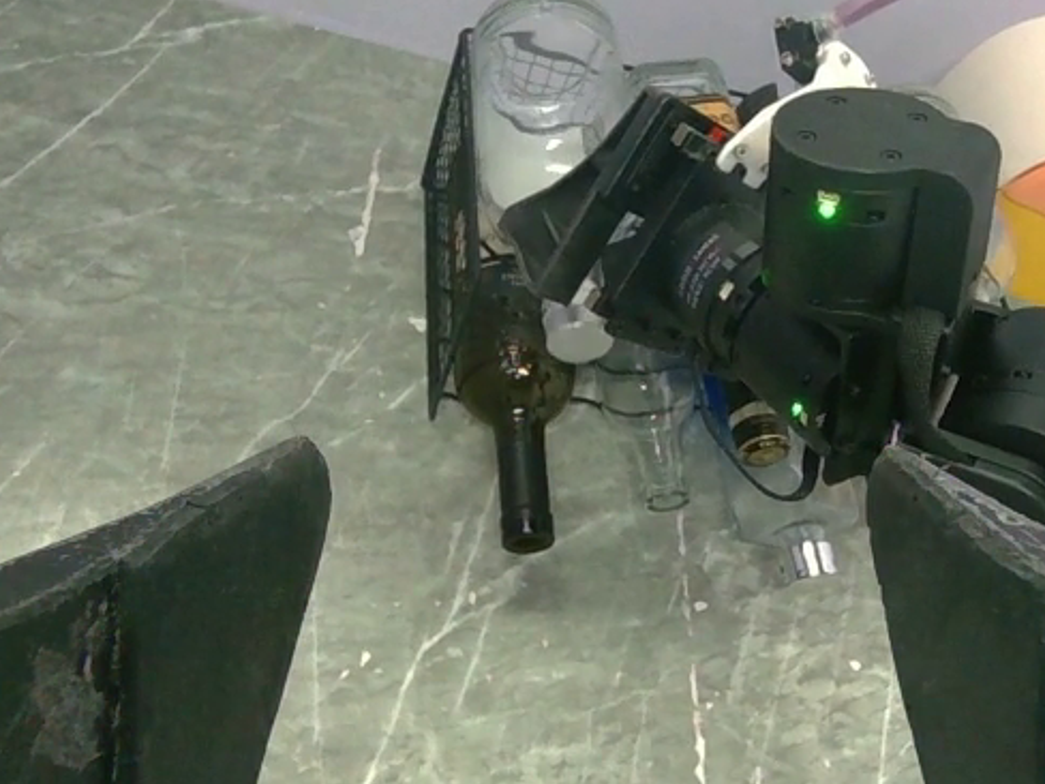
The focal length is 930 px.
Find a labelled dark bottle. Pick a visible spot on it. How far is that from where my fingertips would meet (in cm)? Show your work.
Where the fingertips would meet: at (595, 453), depth ~ 14.9 cm
Labelled dark bottle: at (512, 380), depth ~ 54.1 cm
Forward = object depth - fingertip depth = 54.1 - 14.9 = 39.2 cm
Right of the fingertips ~ -6.4 cm
Down from the fingertips ~ 0.3 cm
Distance = sqrt(forward**2 + right**2 + down**2) = sqrt(39.2**2 + (-6.4)**2 + 0.3**2) = 39.7 cm
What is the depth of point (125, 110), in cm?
62.8
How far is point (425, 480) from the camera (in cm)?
56.0
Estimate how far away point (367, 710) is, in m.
0.48
